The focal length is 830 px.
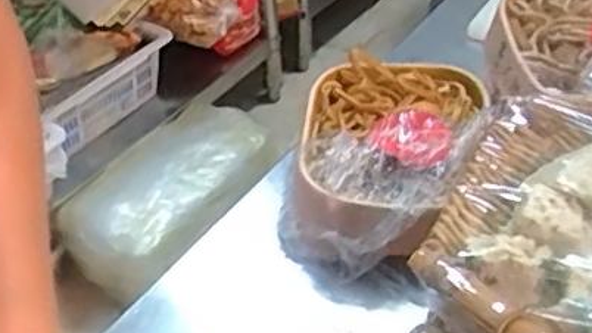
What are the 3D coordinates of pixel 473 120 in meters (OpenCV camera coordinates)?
(0.108, -0.028, 0.513)

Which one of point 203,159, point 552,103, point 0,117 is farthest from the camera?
point 203,159

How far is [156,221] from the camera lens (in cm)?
147.1

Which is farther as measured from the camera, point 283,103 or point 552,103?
point 283,103

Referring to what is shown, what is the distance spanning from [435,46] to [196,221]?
2.736 feet

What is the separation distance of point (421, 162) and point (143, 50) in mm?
1240

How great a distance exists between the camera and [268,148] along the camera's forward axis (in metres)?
1.730

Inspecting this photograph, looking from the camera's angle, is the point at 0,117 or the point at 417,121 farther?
the point at 417,121

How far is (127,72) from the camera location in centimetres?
165.0

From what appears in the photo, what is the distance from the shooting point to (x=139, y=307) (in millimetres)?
614

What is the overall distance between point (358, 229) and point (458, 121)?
0.104m

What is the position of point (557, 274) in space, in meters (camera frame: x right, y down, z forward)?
(0.104, 0.043, 0.333)

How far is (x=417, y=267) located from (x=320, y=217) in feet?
0.470

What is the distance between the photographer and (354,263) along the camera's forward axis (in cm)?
47.3

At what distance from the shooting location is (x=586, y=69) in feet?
1.659

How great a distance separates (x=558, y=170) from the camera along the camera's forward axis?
379 mm

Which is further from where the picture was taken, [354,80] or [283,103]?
[283,103]

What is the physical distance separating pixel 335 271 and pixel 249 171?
3.773ft

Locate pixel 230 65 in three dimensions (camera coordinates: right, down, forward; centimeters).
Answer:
(-14.5, -22.3, 184.1)

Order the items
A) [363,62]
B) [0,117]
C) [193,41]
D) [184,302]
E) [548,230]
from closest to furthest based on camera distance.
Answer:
1. [0,117]
2. [548,230]
3. [363,62]
4. [184,302]
5. [193,41]

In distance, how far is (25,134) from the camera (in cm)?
29.2

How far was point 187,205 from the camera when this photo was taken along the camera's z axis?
1472 mm

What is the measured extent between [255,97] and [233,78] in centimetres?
22.0
